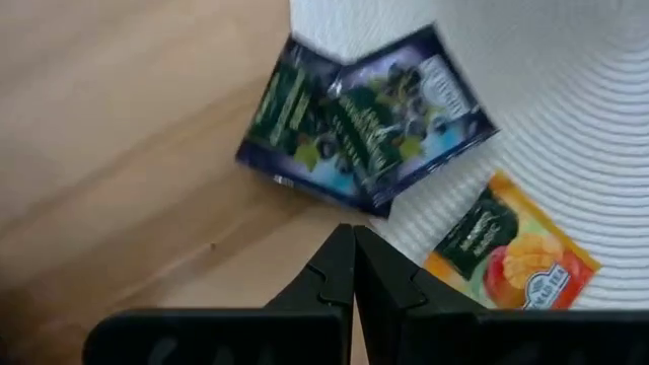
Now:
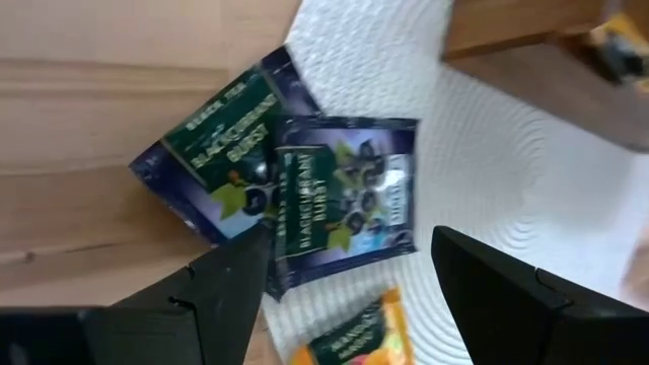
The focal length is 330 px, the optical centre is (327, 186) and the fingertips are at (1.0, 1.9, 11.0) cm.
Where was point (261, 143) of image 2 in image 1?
[309, 106]
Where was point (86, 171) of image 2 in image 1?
[217, 178]
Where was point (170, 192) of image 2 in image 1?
[265, 166]
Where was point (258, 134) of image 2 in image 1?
[304, 100]
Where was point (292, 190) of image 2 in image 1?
[348, 127]
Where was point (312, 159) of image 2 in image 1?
[352, 98]
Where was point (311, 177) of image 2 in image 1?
[358, 110]
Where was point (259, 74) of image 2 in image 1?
[285, 62]
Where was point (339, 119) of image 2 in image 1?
[361, 60]
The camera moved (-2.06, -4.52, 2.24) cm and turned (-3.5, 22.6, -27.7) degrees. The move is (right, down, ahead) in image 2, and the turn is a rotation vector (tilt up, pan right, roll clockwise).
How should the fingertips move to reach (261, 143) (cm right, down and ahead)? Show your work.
Match in image 1: (309, 106)
Lens distortion: small
With the camera's turn undone = (309, 106) rotated by (3.5, -22.6, 27.7) degrees = (223, 45)
Shift in y = 45 − 143 = -98 px
Pixels from centre = 45 − 186 = -141 px
Depth = (focal length × move down − pixels from centre × move ahead) ÷ shift = (330 × (-4.52) − (-141) × 2.24) ÷ (-98) = (-1491.6 − (-315.84)) ÷ (-98) = -1175.76 ÷ (-98) = 12.0 cm
Right of the camera = (x − centre x) × depth ÷ focal length = (261 − 327) × 12.0 ÷ 330 = -2.4 cm
Down from the camera = (y − centre y) × depth ÷ focal length = (143 − 186) × 12.0 ÷ 330 = -1.6 cm
Offset = (right, down, depth) − fingertips = (-2.4, -1.6, 12.0) − (1.0, 1.9, 11.0) = (-3.4, -3.5, 1.0) cm
Would the fingertips close on that exact spot? no
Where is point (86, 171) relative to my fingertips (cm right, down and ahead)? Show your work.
Match in image 1: (217, 178)
Lens distortion: small
With the camera's turn undone = (217, 178) rotated by (3.5, -22.6, 27.7) degrees = (72, 54)
Shift in y = 54 − 171 = -117 px
Pixels from centre = 54 − 186 = -132 px
Depth = (focal length × move down − pixels from centre × move ahead) ÷ shift = (330 × (-4.52) − (-132) × 2.24) ÷ (-117) = (-1491.6 − (-295.68)) ÷ (-117) = -1195.92 ÷ (-117) = 10.2 cm
Right of the camera ≈ -7.6 cm
Down from the camera ≈ -0.4 cm
Offset = (right, down, depth) − fingertips = (-7.6, -0.4, 10.2) − (1.0, 1.9, 11.0) = (-8.6, -2.3, -0.8) cm
Would the fingertips close on that exact spot? no
